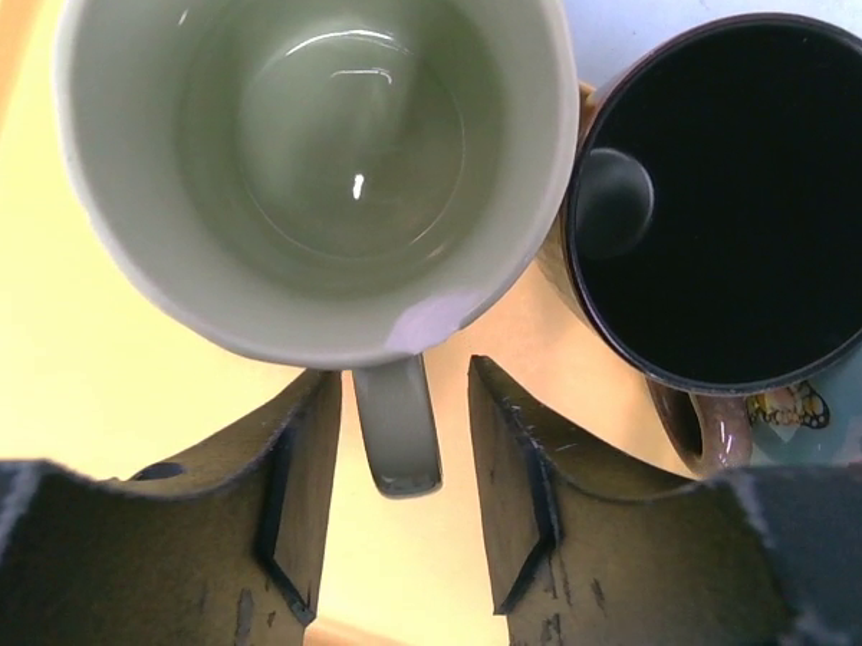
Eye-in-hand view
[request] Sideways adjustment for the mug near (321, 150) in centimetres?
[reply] 2.6 cm left
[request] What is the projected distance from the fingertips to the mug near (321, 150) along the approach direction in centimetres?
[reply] 6.5 cm
